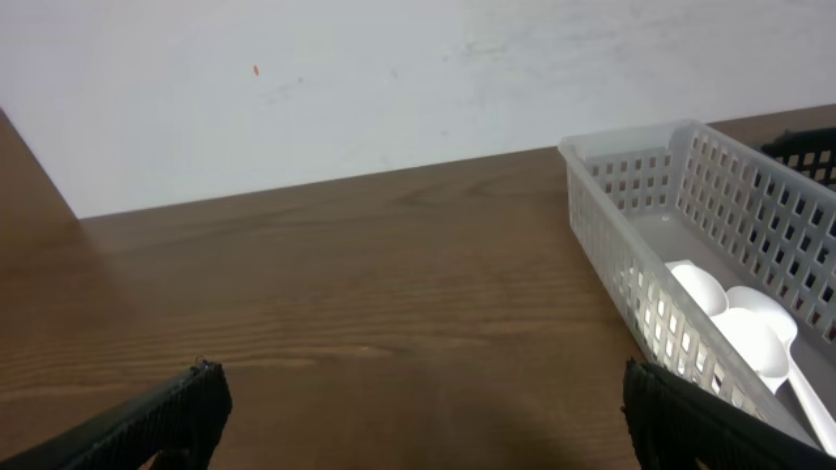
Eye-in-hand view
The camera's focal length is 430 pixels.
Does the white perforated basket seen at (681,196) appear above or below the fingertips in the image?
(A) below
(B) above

(B) above

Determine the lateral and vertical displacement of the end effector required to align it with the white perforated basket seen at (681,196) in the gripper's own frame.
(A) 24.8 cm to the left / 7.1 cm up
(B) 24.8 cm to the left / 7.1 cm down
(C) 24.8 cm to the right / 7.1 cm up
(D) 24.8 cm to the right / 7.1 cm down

(D) 24.8 cm to the right / 7.1 cm down

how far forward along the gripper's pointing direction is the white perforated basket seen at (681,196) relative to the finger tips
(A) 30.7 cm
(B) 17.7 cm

(A) 30.7 cm

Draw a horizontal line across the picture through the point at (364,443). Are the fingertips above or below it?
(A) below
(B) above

(B) above

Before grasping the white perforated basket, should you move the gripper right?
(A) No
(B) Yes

(B) Yes

